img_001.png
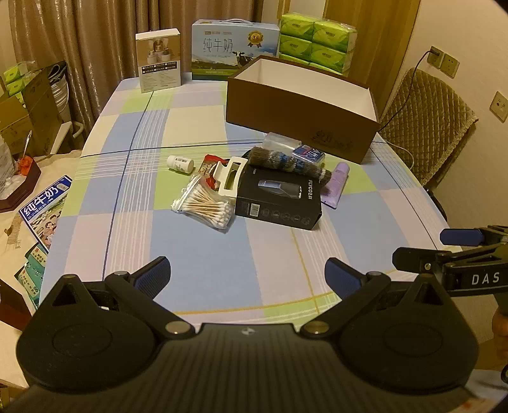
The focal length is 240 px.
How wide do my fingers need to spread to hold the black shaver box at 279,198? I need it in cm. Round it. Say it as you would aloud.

eight centimetres

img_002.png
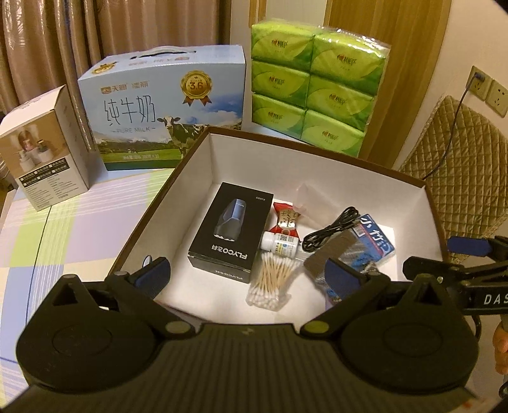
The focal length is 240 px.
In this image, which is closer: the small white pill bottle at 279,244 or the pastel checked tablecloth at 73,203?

the small white pill bottle

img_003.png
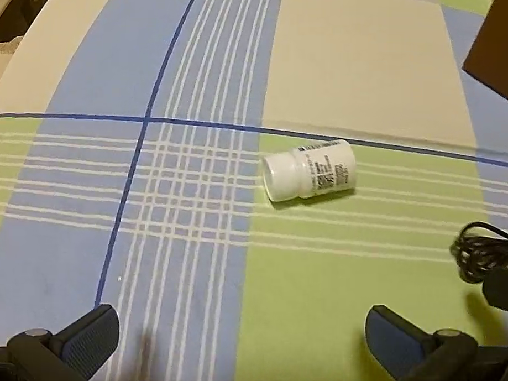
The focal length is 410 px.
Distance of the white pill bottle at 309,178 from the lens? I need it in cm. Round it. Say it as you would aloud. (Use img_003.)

twenty-one centimetres

